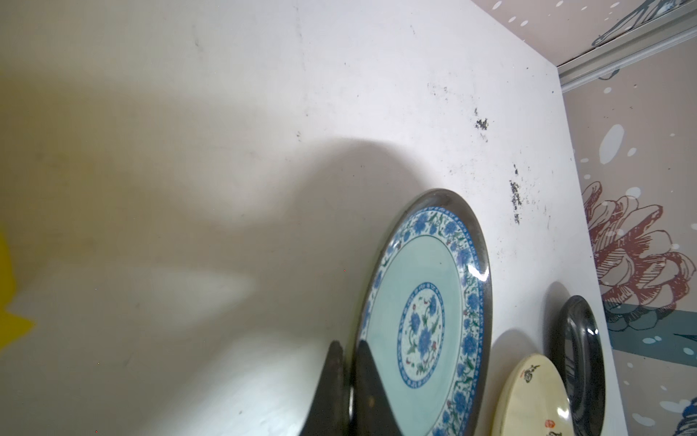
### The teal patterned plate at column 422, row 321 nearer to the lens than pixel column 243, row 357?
no

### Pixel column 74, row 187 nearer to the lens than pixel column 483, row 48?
yes

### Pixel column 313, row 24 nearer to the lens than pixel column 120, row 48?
no

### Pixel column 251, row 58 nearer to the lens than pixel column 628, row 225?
yes

